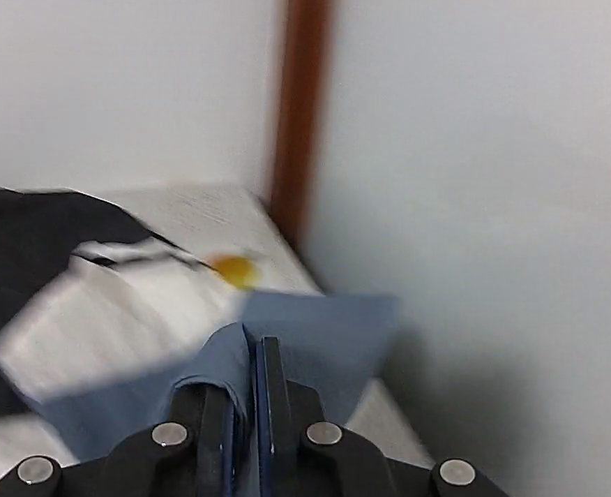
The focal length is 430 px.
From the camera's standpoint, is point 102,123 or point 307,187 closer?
point 102,123

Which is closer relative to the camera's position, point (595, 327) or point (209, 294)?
point (595, 327)

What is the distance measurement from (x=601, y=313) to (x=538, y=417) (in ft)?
0.35

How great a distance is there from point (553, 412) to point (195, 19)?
55.3cm

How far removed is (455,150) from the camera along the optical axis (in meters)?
0.36

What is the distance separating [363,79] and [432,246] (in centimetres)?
20.8

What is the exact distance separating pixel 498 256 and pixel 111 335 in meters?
0.31

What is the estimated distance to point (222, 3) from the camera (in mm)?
464

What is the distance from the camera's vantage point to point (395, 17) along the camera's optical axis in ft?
1.31

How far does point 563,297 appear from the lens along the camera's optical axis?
11.00 inches

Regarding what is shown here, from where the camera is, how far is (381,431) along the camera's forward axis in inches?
11.37

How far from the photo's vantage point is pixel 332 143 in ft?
1.82

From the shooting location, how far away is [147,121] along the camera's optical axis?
0.51 metres

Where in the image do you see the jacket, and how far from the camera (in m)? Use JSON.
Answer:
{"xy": [125, 324], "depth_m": 0.286}

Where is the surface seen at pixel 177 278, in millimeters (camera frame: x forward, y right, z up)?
(330, -100, -24)

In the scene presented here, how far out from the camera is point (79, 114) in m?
0.46

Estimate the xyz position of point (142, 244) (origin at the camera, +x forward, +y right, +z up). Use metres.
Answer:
(0.383, -0.151, 0.003)

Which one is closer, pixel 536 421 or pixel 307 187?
pixel 536 421
